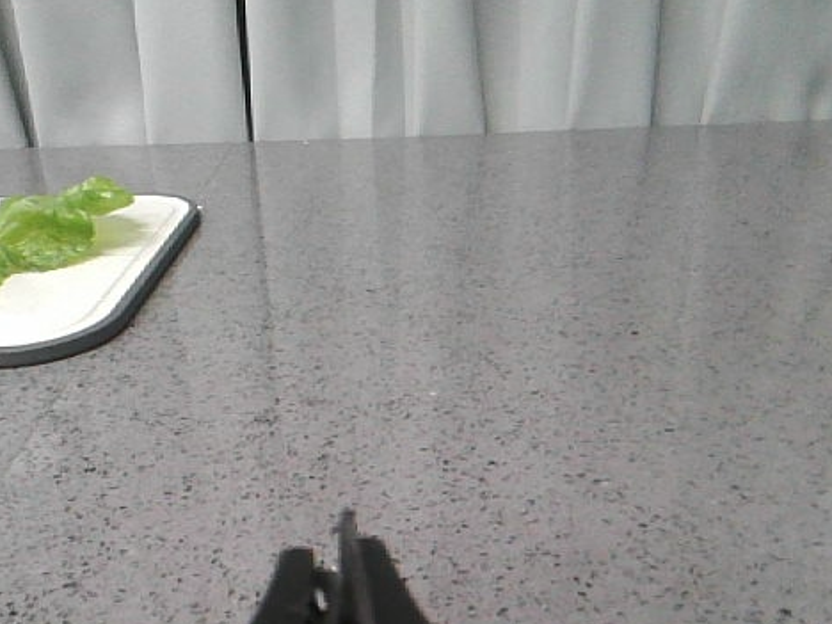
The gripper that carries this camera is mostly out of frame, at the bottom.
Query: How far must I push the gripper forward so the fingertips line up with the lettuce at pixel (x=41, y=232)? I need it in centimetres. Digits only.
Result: 37.0
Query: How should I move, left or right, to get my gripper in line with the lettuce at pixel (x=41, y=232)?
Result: left
